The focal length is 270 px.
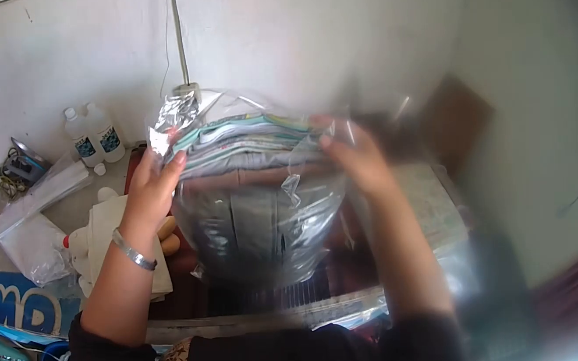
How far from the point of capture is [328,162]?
355 mm

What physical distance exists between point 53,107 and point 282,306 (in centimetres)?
88.7

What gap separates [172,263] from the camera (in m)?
0.581

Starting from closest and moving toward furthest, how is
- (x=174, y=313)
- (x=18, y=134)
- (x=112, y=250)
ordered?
(x=112, y=250), (x=174, y=313), (x=18, y=134)

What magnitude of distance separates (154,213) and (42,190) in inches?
29.25

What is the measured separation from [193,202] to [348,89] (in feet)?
2.381

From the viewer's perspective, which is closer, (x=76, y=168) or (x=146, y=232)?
(x=146, y=232)

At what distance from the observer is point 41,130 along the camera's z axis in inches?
24.18

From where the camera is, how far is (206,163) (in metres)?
0.341

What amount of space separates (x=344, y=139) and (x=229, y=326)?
1.472 ft

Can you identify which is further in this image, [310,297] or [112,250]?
[310,297]

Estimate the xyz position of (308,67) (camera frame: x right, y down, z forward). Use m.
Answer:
(0.072, -0.343, 0.780)

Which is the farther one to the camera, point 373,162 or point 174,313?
point 174,313

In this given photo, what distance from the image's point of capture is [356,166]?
0.322 metres

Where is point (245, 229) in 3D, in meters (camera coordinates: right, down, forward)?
(-0.054, 0.061, 0.328)

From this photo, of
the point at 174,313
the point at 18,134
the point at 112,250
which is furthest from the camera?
the point at 18,134

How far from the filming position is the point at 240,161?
351mm

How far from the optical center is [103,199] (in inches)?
23.64

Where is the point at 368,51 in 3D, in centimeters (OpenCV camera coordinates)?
(29.0, -43.0, 81.7)

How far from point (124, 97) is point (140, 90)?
54 millimetres

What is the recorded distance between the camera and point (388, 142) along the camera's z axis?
91.4 cm

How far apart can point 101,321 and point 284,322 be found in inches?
15.24

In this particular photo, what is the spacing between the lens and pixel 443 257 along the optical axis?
514mm
